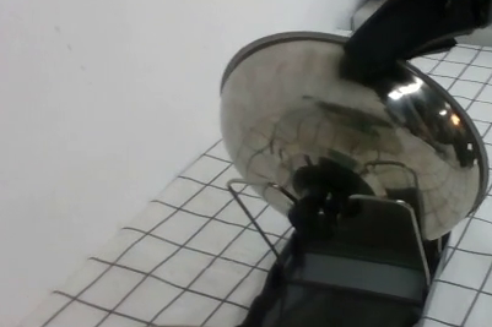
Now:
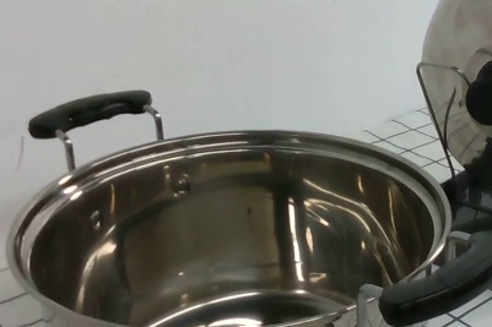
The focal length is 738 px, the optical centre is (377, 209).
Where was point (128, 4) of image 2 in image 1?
out of view
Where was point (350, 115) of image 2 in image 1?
[137, 193]
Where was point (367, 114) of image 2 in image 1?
[154, 183]
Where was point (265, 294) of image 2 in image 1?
out of view
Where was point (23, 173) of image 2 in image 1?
out of view
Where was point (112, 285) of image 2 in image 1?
out of view
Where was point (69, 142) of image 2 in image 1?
out of view
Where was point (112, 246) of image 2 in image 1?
out of view
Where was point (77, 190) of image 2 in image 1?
out of view
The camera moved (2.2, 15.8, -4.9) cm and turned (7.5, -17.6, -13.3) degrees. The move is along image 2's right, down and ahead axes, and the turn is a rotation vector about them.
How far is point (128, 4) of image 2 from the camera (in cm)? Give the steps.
In image 1: out of view, so can't triangulate
Depth ≈ 58.4 cm
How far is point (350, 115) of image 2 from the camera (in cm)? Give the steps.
In image 1: (137, 193)
Lens distortion: small
With the camera's turn undone = (137, 193) rotated by (-7.5, 17.6, 13.3) degrees = (368, 261)
Parallax in y = 261 - 115 = 146 px
Pixels from centre = 261 - 209 = 52 px
Depth = (focal length × move down - pixels from centre × move ahead) / parallax = (738 × 15.8 - 52 × (-4.9)) / 146 = (11660.4 - (-254.8)) / 146 = 11915.2 / 146 = 81.6 cm
